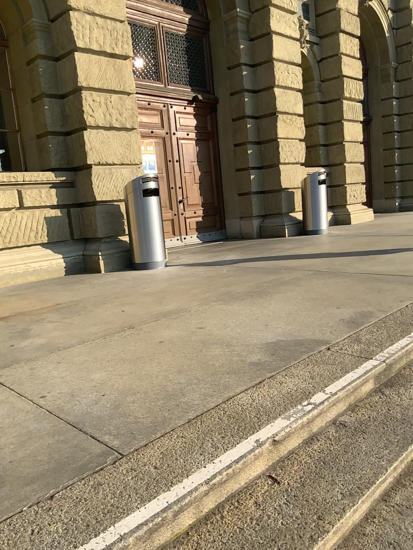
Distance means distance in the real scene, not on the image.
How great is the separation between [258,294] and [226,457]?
2.53 meters

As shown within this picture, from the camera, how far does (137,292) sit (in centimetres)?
432

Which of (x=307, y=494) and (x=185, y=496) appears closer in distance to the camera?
(x=185, y=496)

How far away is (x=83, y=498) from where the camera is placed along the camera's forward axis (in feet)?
4.58

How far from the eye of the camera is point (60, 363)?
8.65ft

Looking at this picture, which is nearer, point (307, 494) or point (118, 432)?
point (307, 494)

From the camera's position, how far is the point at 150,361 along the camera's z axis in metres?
2.58

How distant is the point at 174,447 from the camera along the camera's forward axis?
1650 mm

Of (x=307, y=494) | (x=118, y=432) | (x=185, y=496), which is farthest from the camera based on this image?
(x=118, y=432)

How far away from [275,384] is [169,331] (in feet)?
3.75

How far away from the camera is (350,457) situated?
1.75 m

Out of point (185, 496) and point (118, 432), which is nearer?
point (185, 496)

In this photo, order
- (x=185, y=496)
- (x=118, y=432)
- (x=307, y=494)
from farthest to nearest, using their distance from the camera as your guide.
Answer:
(x=118, y=432)
(x=307, y=494)
(x=185, y=496)

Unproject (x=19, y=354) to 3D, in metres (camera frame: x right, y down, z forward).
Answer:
(-1.15, 0.53, 2.82)

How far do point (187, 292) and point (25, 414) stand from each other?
2.31 metres

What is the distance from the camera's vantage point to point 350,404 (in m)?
2.18

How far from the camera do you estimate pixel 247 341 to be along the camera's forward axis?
9.11 feet

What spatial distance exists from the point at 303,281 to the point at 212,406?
2.72 meters

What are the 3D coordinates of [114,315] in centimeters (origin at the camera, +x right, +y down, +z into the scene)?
(-71, 37, 356)

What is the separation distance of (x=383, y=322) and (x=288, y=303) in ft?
2.90

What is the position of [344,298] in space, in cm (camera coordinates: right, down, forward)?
(111, 24, 366)

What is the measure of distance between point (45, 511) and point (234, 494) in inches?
24.3

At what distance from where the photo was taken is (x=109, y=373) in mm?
2436
